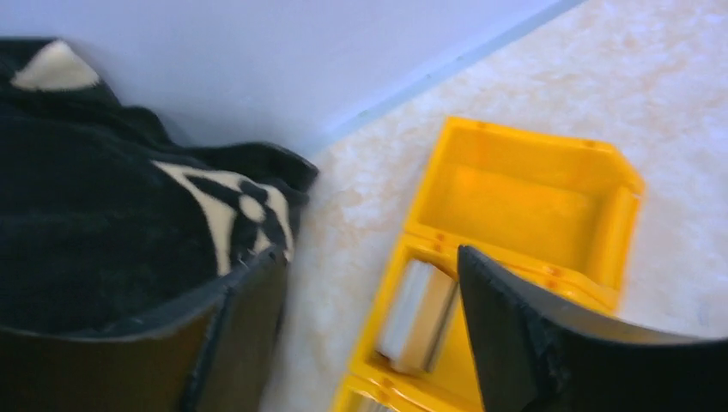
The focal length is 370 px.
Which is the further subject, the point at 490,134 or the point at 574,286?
the point at 490,134

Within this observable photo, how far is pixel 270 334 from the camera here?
12.8cm

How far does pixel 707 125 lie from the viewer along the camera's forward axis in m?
0.352

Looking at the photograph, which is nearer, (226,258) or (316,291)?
(226,258)

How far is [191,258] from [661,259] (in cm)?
39.3

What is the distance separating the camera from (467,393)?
0.325m

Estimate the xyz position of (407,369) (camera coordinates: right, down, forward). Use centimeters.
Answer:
(3.0, 13.4, 30.3)

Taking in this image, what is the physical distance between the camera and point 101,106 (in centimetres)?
32.5

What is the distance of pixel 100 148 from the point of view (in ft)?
0.892

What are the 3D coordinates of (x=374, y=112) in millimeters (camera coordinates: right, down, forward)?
(6, -119, 471)

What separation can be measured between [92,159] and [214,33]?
14.8 cm

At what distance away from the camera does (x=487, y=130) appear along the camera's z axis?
32.9 centimetres

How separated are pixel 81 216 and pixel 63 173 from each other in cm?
3.5

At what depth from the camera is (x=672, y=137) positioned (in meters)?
0.358

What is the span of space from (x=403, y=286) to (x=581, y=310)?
23.9 cm

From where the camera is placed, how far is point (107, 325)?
23.5cm

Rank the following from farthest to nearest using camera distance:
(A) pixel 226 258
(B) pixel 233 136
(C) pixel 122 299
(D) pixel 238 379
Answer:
(B) pixel 233 136, (A) pixel 226 258, (C) pixel 122 299, (D) pixel 238 379

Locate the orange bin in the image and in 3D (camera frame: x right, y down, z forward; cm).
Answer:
[532, 142], at (13.9, -5.4, 31.5)
